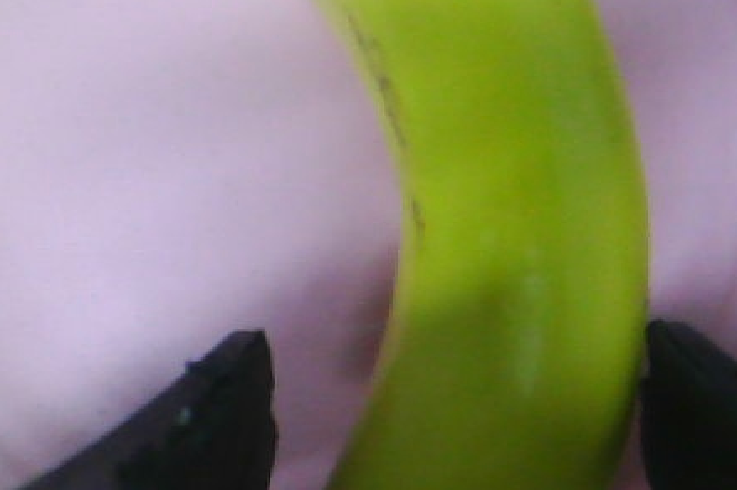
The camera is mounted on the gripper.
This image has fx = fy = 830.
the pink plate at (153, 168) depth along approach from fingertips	4 cm
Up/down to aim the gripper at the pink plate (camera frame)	up
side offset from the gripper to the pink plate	left by 5 cm
